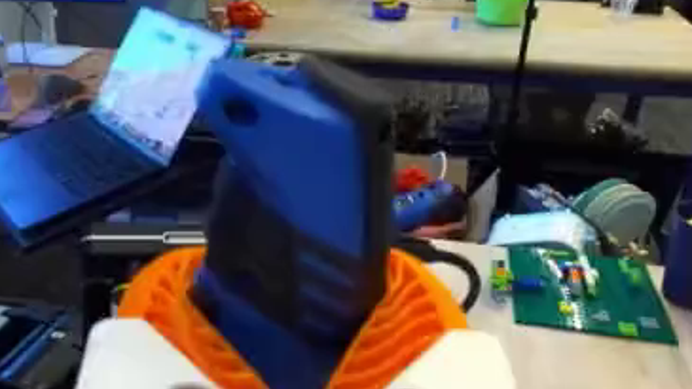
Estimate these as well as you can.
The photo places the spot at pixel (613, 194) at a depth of 1.17 meters.
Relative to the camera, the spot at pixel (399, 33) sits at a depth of 2.66 meters.
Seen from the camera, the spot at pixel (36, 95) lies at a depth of 1.66 meters.
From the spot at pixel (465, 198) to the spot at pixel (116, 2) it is 1.18 meters.
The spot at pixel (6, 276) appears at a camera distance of 2.35 meters.
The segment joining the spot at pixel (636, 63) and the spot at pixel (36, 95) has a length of 1.85 meters.
